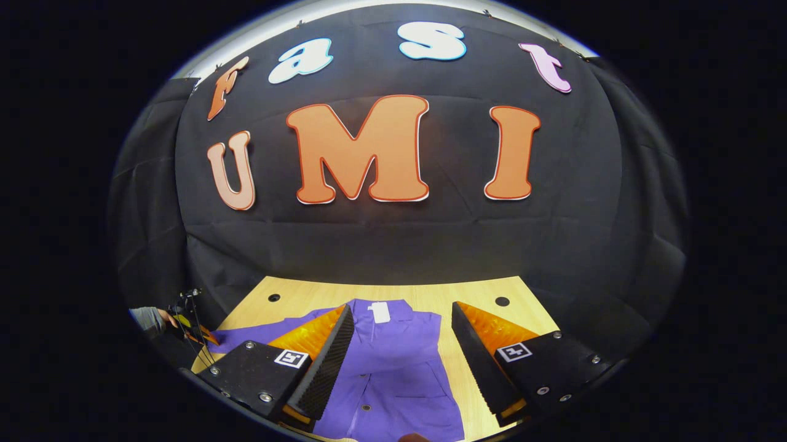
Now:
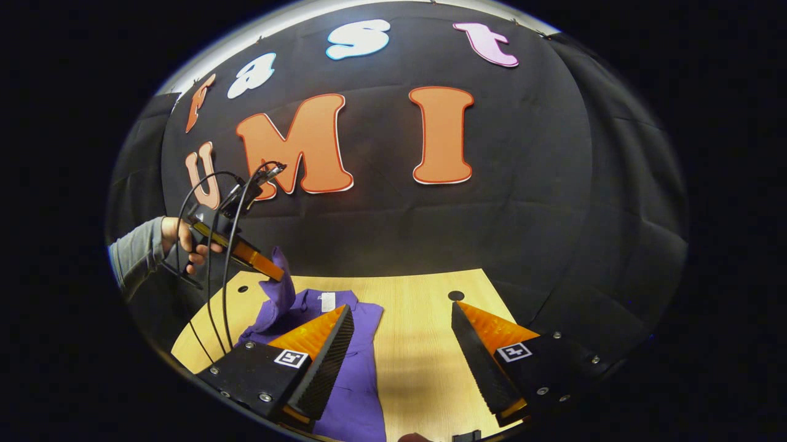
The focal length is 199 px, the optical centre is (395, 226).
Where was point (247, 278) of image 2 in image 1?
[278, 285]
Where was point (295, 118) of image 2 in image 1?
[369, 116]
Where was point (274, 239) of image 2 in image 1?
[321, 246]
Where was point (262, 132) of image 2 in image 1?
[324, 126]
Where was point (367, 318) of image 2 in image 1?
[429, 328]
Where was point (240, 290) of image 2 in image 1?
[270, 298]
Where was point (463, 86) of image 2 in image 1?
[532, 108]
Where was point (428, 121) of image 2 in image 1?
[504, 140]
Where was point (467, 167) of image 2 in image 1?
[528, 186]
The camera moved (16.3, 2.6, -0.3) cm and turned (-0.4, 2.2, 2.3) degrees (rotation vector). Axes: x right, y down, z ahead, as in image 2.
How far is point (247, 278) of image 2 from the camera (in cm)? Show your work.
Same point in image 1: (278, 285)
Lens distortion: too large to triangulate
Estimated depth ~ 69.1 cm
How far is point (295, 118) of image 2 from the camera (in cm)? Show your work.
Same point in image 1: (369, 116)
Lens distortion: too large to triangulate
Estimated depth ~ 38.1 cm
